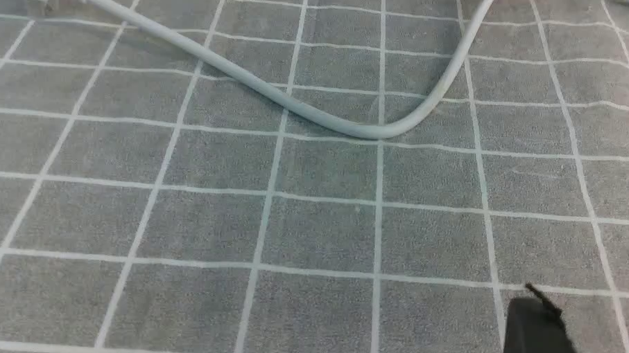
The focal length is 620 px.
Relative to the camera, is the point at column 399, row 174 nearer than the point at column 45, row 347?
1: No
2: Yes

1

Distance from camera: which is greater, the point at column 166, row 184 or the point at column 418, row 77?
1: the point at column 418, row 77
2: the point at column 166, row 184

1

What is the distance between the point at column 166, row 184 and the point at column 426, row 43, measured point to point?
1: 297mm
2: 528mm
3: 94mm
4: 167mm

4

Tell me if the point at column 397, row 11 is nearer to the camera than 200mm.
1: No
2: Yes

1

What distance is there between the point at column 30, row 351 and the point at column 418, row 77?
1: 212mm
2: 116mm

1

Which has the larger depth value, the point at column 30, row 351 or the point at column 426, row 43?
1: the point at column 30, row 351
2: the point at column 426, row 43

2

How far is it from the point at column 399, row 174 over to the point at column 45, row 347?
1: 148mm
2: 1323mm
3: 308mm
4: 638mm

1

